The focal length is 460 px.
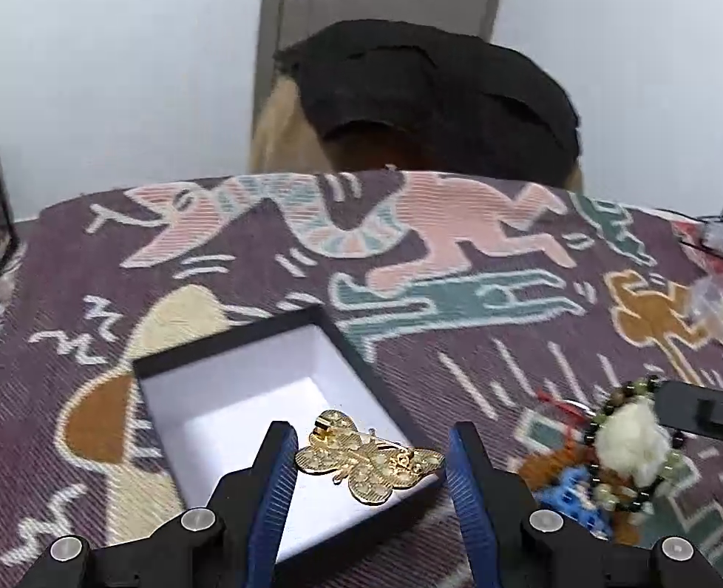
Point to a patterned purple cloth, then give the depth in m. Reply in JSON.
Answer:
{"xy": [440, 275], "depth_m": 0.379}

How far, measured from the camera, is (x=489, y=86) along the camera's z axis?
24.50 inches

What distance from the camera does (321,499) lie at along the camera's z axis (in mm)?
212

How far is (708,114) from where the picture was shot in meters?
0.78

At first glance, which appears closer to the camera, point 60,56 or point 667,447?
point 667,447

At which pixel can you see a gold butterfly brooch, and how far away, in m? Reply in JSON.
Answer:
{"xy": [366, 461], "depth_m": 0.122}

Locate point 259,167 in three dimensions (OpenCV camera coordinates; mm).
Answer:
(-146, -182, 625)

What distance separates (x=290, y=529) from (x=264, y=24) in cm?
154.9

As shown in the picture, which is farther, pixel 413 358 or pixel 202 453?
pixel 413 358

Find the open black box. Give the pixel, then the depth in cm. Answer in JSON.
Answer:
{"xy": [248, 393], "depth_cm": 25.1}

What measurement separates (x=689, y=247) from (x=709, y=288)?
6.70 inches

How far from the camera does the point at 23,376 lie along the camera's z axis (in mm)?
229

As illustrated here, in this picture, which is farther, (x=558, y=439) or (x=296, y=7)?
(x=296, y=7)

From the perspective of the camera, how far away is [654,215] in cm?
55.2

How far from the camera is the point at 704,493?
0.755 ft

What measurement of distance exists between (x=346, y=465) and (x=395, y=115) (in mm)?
545

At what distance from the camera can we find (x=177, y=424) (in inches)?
9.11

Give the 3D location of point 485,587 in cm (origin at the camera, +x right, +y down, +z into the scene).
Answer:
(2.3, 5.4, 7.0)

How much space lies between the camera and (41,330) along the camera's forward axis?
261 millimetres

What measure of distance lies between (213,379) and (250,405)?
1.35 inches
